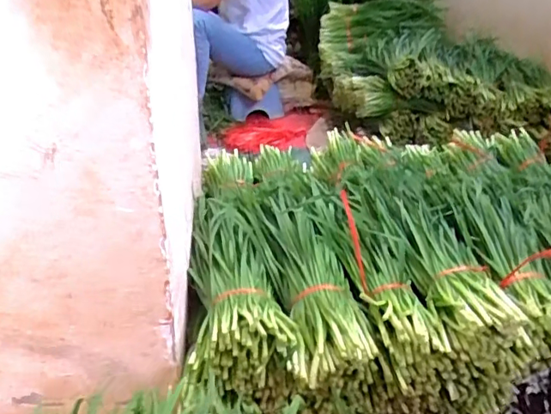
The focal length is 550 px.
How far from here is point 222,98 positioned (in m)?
2.015

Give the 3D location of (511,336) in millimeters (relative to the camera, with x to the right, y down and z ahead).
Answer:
(291, 159, 688)

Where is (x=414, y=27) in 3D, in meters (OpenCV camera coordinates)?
(0.531, -0.688, 2.149)

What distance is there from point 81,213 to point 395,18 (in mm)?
2000

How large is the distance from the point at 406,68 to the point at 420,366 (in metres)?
1.241

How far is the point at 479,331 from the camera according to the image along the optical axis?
67.5 cm

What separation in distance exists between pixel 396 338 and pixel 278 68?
1.530 m

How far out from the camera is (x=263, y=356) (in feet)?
2.241

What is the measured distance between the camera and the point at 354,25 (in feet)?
7.411

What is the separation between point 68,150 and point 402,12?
6.789 ft

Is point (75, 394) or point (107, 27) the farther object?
point (75, 394)

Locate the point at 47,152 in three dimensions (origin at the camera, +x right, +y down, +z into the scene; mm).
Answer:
(-232, -55, 547)

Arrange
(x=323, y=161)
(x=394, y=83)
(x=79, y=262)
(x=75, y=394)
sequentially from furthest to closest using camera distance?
(x=394, y=83), (x=323, y=161), (x=75, y=394), (x=79, y=262)

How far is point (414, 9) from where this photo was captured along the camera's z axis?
2338 millimetres

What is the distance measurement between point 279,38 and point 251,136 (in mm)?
416

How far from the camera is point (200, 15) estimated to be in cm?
166.6

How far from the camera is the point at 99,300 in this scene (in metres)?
0.648

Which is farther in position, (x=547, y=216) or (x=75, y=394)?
(x=547, y=216)

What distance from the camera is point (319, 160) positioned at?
1.226 metres

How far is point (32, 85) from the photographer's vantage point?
515mm

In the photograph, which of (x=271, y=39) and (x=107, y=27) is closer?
(x=107, y=27)

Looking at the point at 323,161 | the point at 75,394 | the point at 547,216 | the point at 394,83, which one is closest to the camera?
the point at 75,394

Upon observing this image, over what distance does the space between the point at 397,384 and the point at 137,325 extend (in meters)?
0.336
